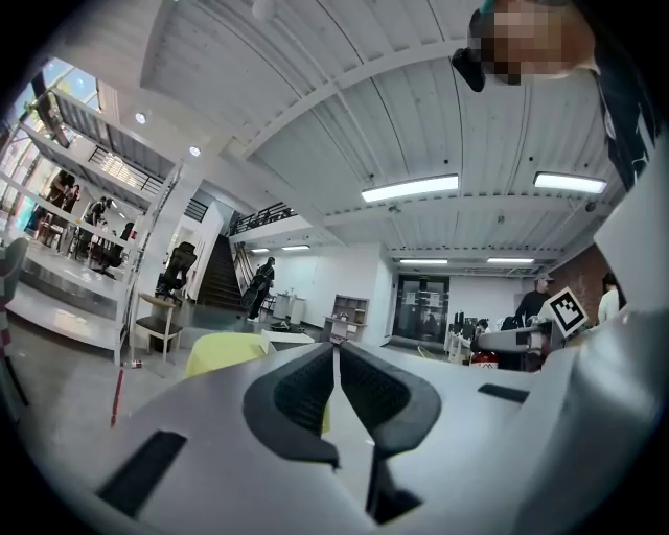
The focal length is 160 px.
Q: From the point at x=325, y=323, how far is the point at x=440, y=299? (in m) No need to be exact. Use a full sentence.
A: The point at x=325, y=323 and the point at x=440, y=299 are 4.1 m apart.
Q: Tell me the distance from the camera to the point at x=206, y=268. (in m) No need to be exact. Use a full sentence.
A: As far as I can tell, the point at x=206, y=268 is 3.0 m from the camera.
Q: Could you work out the distance between the point at x=269, y=165 and the point at x=419, y=196? (in m) No need to be exact. Use a full sentence.
A: The actual distance between the point at x=269, y=165 and the point at x=419, y=196 is close to 2.5 m.
